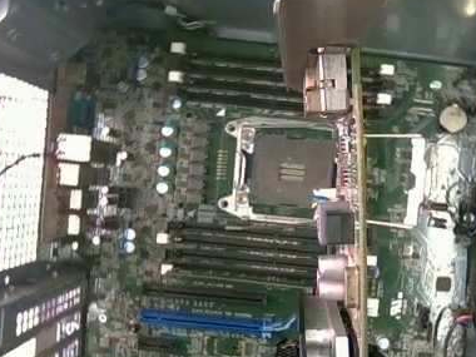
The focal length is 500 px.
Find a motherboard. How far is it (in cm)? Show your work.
Pixel: (216, 217)
Opposite edges: (77, 236), (467, 209)
Apparent size = √((467 − 77)² + (236 − 209)²) = 391 px
True size ≈ 28.6 cm
Depth = focal length × true size / apparent size = 500 × 28.6 / 391 = 36.6 cm
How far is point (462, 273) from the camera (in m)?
0.368
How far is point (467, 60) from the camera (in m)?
0.352
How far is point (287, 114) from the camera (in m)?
0.359
